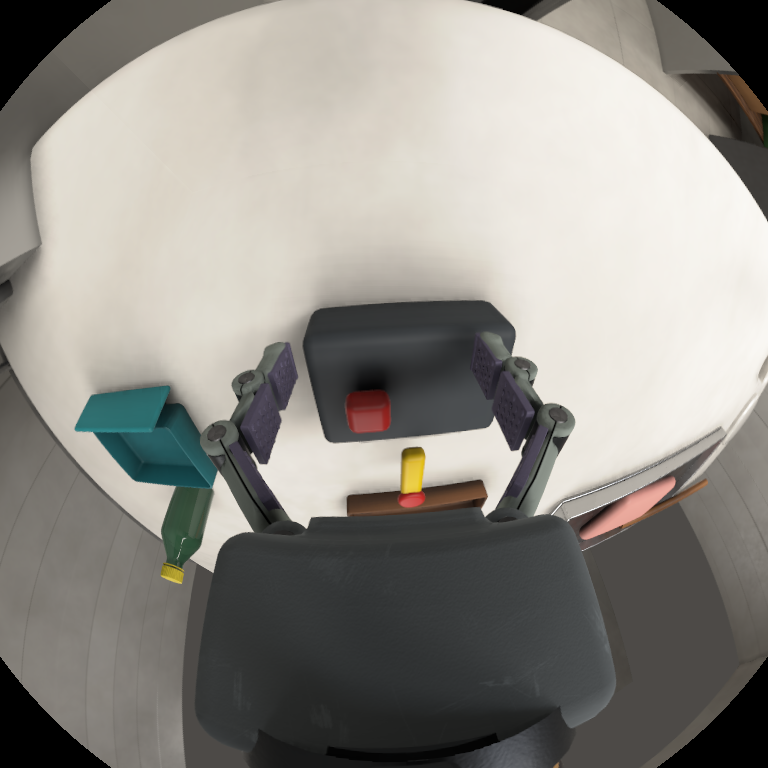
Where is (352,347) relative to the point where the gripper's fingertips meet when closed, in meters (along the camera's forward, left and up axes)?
(0.013, 0.017, 0.008)

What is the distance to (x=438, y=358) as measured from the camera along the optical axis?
0.531 feet

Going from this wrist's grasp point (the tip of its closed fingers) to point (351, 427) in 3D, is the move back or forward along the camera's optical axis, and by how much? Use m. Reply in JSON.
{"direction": "forward", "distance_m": 0.026}

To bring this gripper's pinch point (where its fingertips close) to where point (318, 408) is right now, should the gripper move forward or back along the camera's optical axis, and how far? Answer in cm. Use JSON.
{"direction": "forward", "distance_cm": 4.2}

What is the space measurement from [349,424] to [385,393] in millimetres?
28

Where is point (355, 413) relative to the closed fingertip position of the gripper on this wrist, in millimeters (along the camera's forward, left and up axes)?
(17, 16, -28)

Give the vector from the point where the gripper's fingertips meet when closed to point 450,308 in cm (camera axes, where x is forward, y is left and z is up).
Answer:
(3.5, -4.3, 3.7)

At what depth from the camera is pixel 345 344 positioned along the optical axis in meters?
0.152

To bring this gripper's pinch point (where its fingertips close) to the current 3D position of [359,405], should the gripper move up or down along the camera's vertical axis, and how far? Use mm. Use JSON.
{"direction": "down", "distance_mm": 23}

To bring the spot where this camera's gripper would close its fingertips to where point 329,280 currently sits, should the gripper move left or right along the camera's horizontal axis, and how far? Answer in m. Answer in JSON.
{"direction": "left", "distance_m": 0.036}

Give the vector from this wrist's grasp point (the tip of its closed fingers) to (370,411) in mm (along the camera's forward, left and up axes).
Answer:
(17, 7, -27)

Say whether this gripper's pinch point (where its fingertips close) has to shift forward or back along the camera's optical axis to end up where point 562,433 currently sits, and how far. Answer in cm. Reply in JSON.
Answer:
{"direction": "back", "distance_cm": 5.7}

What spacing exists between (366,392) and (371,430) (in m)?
0.023

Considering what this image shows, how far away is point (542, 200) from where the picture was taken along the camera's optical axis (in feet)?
0.480

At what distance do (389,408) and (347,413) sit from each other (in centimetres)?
2.4

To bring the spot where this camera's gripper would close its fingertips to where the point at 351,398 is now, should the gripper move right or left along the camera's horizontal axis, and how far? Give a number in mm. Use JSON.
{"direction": "left", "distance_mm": 18}

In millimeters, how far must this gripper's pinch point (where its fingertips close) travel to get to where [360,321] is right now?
36

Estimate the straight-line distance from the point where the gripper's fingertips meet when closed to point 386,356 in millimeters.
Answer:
19

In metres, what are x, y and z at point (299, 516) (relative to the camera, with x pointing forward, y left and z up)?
(0.373, 0.124, -0.194)

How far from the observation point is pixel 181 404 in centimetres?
22.6
